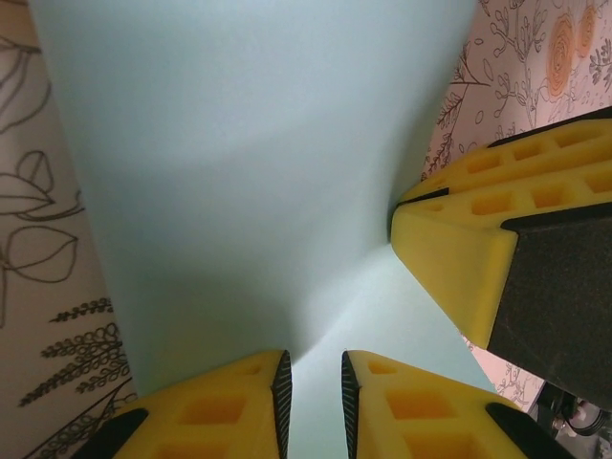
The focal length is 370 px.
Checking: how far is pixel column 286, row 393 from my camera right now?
About 0.081 m.
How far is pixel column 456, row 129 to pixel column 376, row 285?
About 0.064 m.
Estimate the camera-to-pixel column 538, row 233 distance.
About 0.075 m.
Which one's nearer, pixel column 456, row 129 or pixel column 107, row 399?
Pixel column 107, row 399.
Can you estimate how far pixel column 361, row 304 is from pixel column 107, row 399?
About 0.069 m.
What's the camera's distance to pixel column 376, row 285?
About 0.114 m.
